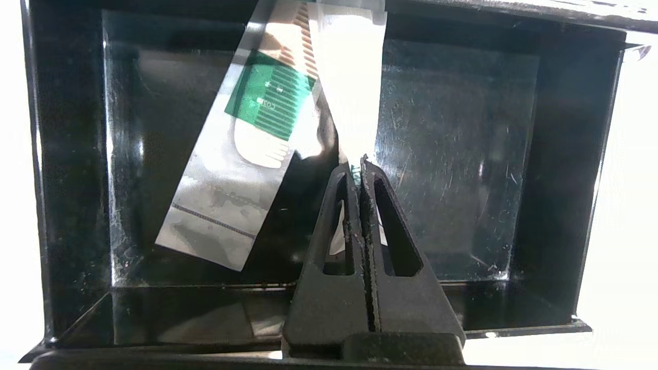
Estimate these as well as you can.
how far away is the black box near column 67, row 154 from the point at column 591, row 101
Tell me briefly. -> Roughly 7.8 in in a straight line.
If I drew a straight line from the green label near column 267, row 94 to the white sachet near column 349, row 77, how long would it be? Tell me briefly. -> roughly 1.4 in
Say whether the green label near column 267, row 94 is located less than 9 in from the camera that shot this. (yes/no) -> yes
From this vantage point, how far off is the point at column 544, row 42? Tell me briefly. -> Close to 5.9 in.
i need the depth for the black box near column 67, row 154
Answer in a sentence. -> It's 4.4 in away.
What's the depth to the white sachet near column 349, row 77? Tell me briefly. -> Maybe 5.4 in.
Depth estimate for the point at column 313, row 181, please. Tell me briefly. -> 6.0 in or so.
